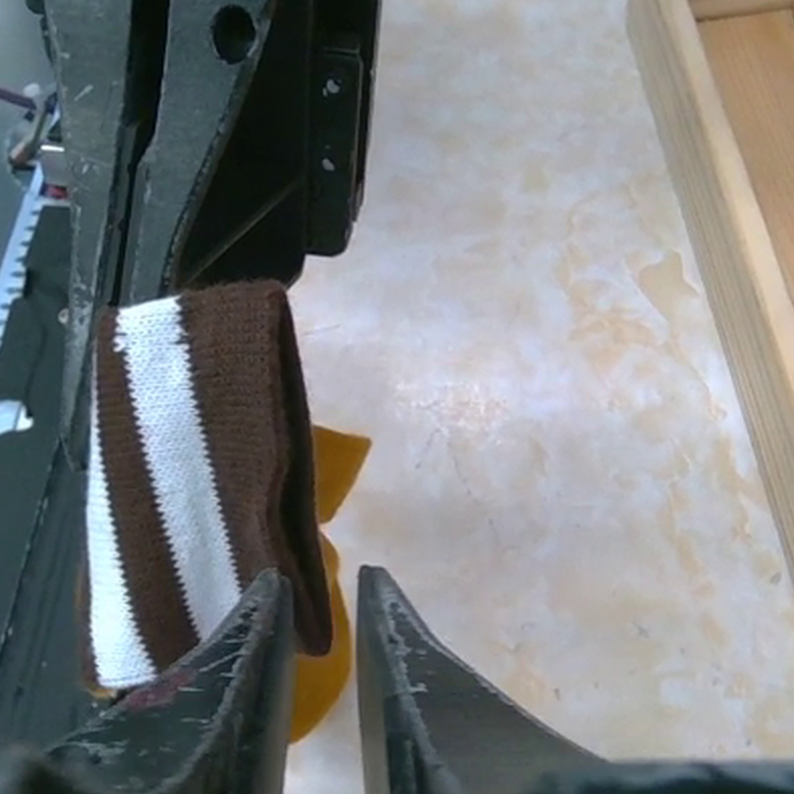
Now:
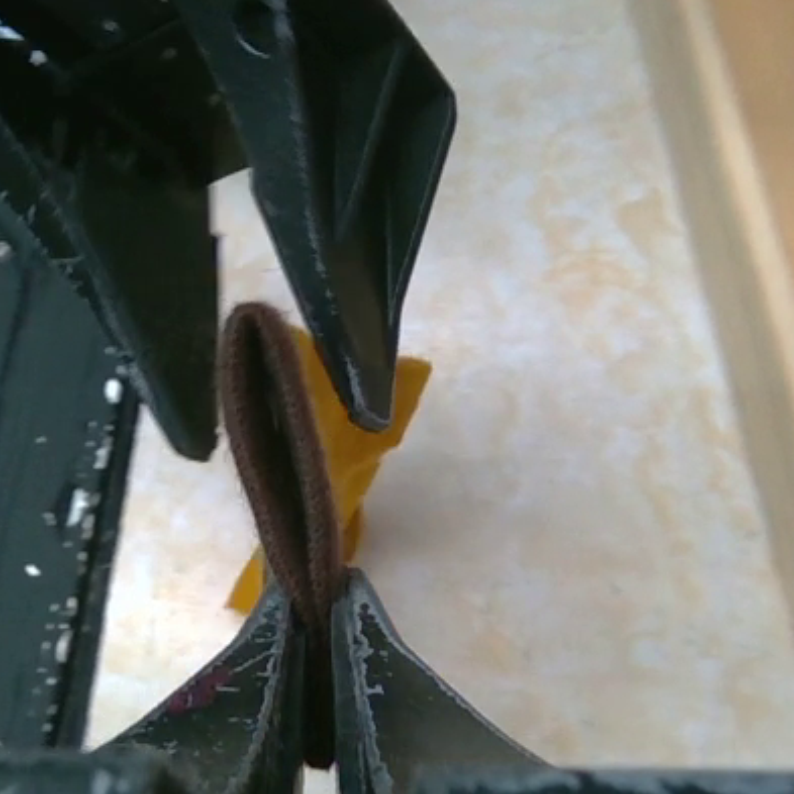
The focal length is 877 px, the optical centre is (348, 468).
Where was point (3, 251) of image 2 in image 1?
[67, 317]
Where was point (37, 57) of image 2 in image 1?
moved
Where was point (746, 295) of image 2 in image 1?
[761, 349]
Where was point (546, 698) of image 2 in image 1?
[576, 735]
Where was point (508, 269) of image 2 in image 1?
[535, 329]
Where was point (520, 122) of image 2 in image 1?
[545, 194]
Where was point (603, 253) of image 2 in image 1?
[625, 313]
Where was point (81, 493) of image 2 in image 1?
hidden
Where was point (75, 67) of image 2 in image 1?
moved
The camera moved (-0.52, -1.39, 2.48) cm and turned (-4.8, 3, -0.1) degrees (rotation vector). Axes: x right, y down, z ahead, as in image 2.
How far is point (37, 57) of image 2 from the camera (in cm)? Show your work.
In image 1: it moved, so can't triangulate
Depth by eye ≈ 18.7 cm
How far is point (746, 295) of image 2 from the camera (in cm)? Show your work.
In image 1: (761, 349)
Lens distortion: small
With the camera's turn undone = (761, 349) rotated by (4.8, -3, 0.1) degrees = (712, 277)
Disparity in x = 712 - 746 = -34 px
Pixels from centre = 712 - 348 = 364 px
Depth = (focal length · move right - pixels from centre · move ahead) / disparity = (877 · (-0.52) - 364 · 2.48) / (-34) = (-456.04 - 902.72) / (-34) = -1358.76 / (-34) = 40.0 cm
